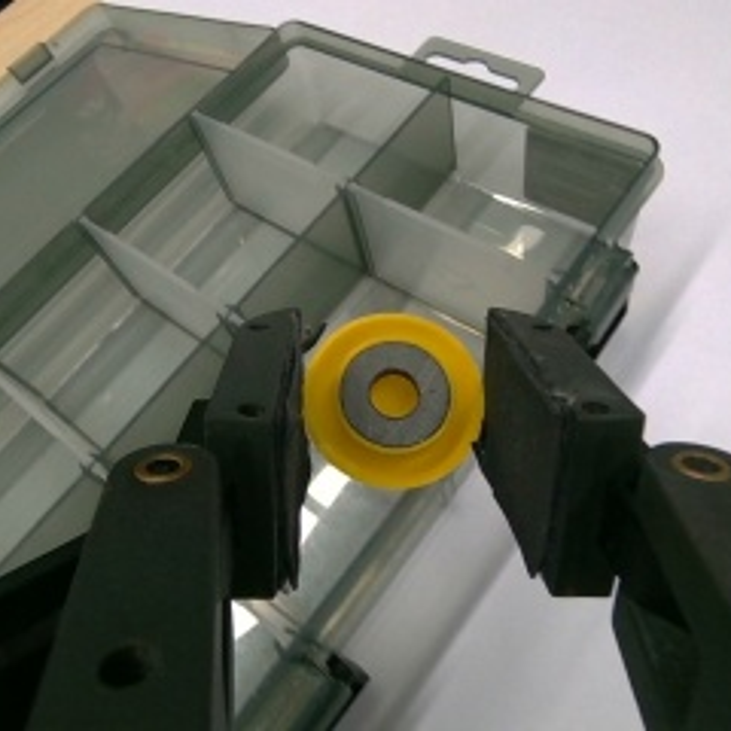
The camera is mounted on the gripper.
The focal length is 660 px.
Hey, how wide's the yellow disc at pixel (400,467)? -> About 2.5cm
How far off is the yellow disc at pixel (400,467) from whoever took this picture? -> About 9.1cm
